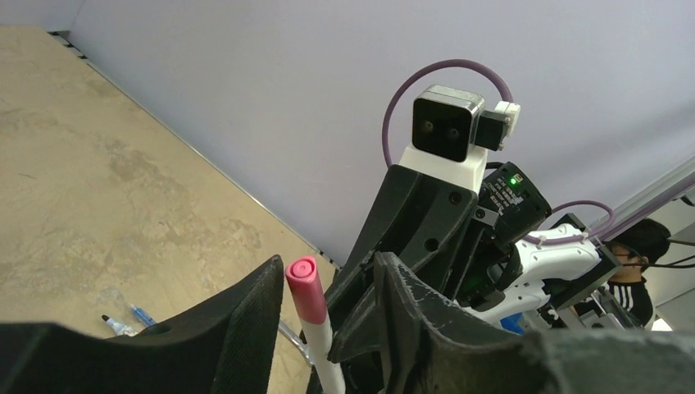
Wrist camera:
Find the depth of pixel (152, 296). about 42.7 cm
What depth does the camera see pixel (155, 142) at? about 62.2 cm
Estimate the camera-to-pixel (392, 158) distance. about 71.1 cm
